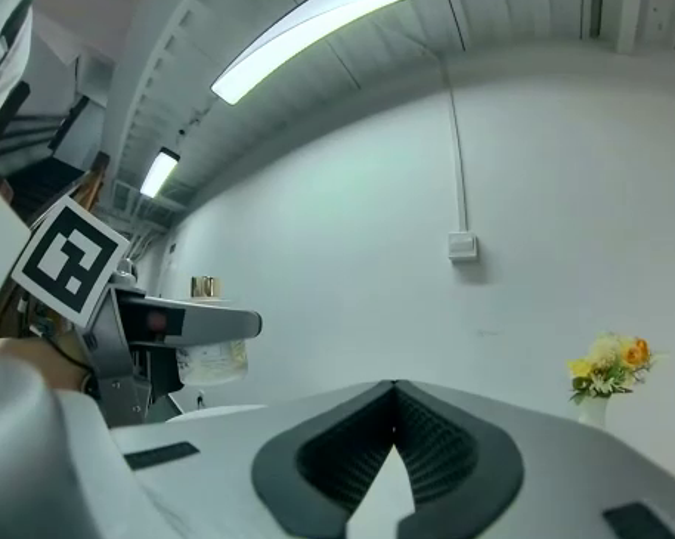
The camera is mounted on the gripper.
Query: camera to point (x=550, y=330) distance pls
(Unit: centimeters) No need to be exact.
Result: 40 centimeters
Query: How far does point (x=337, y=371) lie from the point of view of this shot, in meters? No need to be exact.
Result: 0.79 meters
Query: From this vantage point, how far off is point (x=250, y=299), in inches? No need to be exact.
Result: 49 inches
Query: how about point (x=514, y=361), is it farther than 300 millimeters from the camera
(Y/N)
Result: Y
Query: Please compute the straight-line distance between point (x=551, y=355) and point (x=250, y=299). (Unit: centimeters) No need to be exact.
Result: 134 centimeters
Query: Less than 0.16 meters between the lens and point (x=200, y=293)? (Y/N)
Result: N
